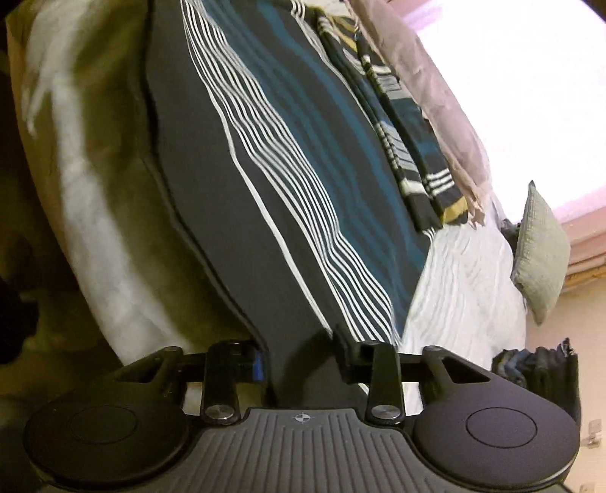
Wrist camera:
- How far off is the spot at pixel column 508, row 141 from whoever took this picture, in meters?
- I'd estimate 1.199 meters.
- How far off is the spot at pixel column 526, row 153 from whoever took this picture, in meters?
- I'd estimate 1.152 meters.
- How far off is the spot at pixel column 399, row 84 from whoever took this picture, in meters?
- I'd estimate 0.506 meters.
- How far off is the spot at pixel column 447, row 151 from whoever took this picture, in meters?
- I'd estimate 0.580 meters.
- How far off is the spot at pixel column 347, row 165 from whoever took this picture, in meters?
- I'd estimate 0.283 meters.
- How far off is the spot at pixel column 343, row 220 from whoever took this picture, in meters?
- I'd estimate 0.253 meters.
